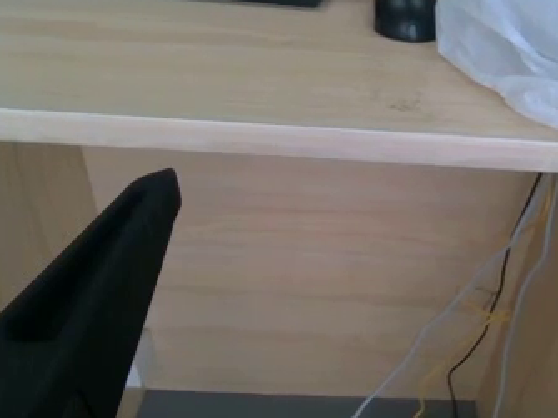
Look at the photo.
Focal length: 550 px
- Under 25 centimetres from the camera, the point at x=137, y=9? (yes/no)
- No
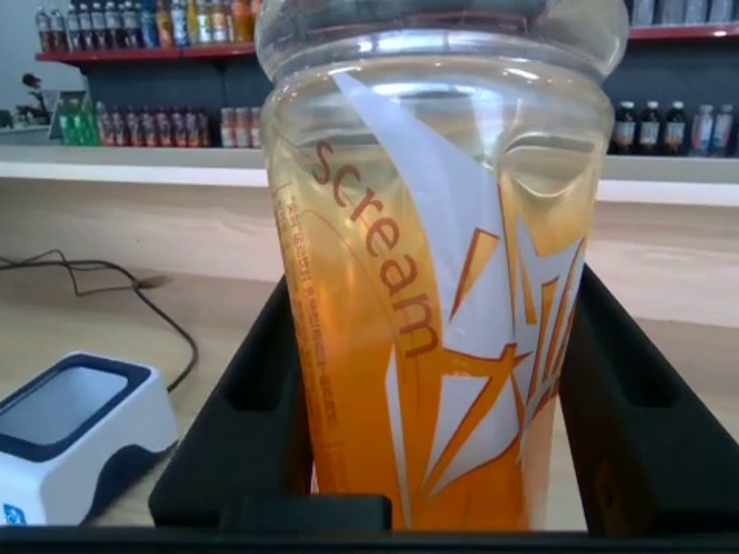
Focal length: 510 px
- Under 100 centimetres from the camera, the point at x=48, y=276? (yes/no)
- Yes
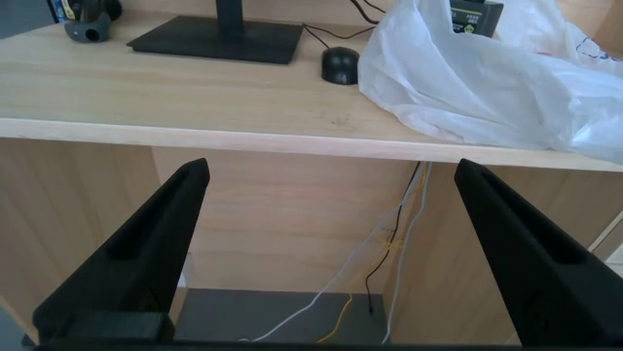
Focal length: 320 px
- Under 100 centimetres from the camera, the point at x=326, y=169? (yes/no)
- Yes
